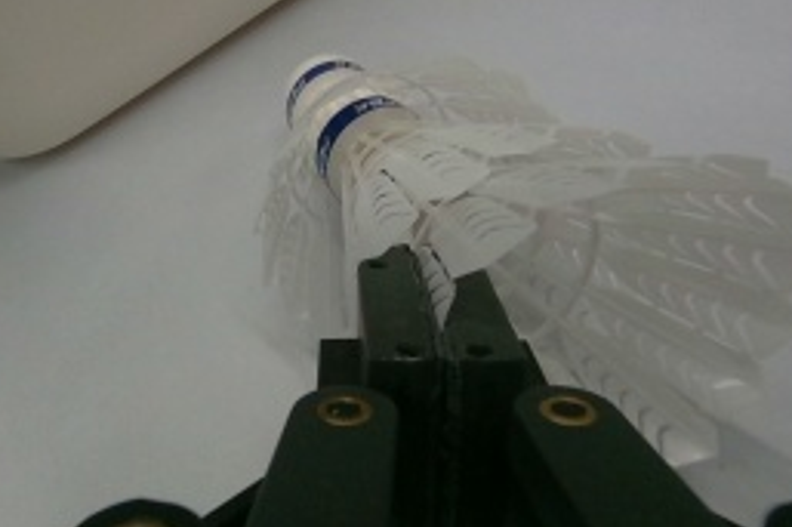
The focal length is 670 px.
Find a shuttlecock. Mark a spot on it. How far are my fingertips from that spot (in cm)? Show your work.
Where the fingertips would meet: pixel (409, 300), depth ≈ 11.2 cm
Shuttlecock: pixel (642, 251), depth ≈ 11.9 cm
Ahead = object depth - fingertip depth = 11.9 - 11.2 = 0.7 cm
Right of the fingertips ≈ 4.2 cm
Down from the fingertips ≈ -0.8 cm
Total distance = √(ahead² + right² + down²) = √(0.7² + 4.2² + (-0.8)²) = 4.3 cm
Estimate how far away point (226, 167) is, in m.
0.191
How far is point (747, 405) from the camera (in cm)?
10.1
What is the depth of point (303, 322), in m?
0.151
